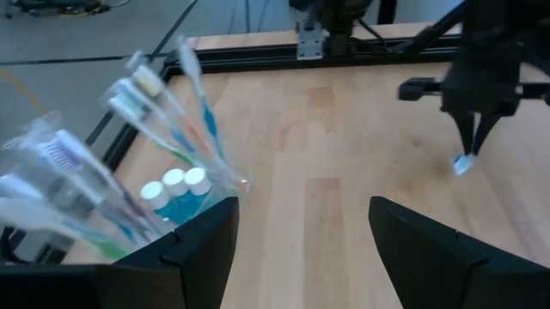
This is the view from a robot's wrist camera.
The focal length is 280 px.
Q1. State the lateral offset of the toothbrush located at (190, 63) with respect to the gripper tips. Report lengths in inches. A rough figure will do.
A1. 4 inches left.

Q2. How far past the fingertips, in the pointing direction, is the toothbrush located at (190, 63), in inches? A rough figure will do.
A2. 8 inches.

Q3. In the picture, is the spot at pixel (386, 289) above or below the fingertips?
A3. Below.

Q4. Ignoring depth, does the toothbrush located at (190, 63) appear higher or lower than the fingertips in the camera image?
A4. Higher.

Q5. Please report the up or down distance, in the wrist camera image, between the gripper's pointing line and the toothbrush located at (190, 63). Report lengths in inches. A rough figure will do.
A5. 2 inches up.

